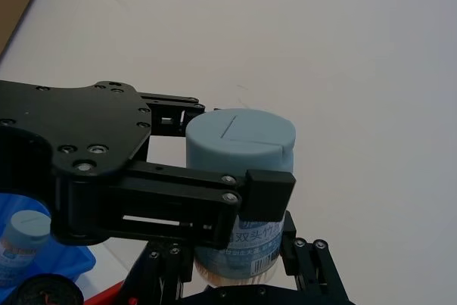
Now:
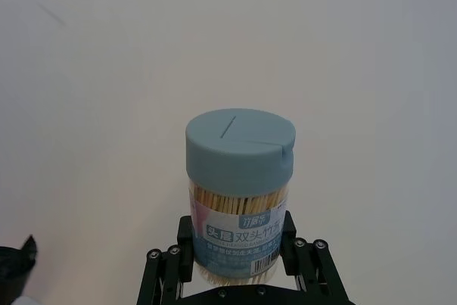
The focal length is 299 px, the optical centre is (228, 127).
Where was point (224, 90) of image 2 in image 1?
[388, 176]
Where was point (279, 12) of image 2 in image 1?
[440, 116]
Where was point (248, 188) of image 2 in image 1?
moved
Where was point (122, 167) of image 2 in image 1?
hidden
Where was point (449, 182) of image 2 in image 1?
out of view
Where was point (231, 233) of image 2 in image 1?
moved
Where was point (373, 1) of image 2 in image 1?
out of view
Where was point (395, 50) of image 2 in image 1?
out of view
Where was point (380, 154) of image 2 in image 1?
out of view
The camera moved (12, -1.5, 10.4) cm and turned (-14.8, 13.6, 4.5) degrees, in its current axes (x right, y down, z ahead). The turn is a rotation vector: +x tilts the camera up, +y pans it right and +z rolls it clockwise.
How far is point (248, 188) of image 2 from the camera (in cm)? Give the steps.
In image 1: it moved, so can't triangulate
Depth ≈ 10.7 cm
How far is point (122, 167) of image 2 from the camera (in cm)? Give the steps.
In image 1: hidden, so can't triangulate
Depth ≈ 36.1 cm
